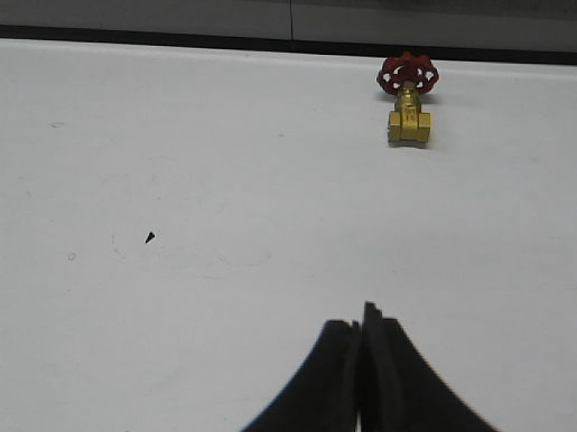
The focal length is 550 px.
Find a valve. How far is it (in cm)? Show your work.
Pixel: (407, 75)
Opposite edges: (407, 53), (407, 139)
Span in the image = 139 − 53 = 86 px
True span ≈ 7.3 cm
Distance from the camera = focal length × true span ÷ span in the image = 550 × 7.3 ÷ 86 = 46.7 cm
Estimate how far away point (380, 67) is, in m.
0.524
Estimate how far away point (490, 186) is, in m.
0.433
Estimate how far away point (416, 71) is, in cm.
46.8
